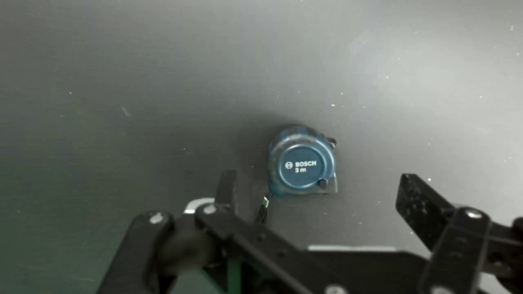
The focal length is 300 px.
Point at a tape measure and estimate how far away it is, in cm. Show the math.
Pixel: (302, 162)
Edges: (300, 125), (303, 194)
Span in the image = √((303 - 300)² + (194 - 125)²) = 69 px
Real span ≈ 6.1 cm
Depth = focal length · real span / span in the image = 300 · 6.1 / 69 = 26.5 cm
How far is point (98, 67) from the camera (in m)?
0.28
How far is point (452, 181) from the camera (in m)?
0.29
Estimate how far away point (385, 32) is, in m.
0.26
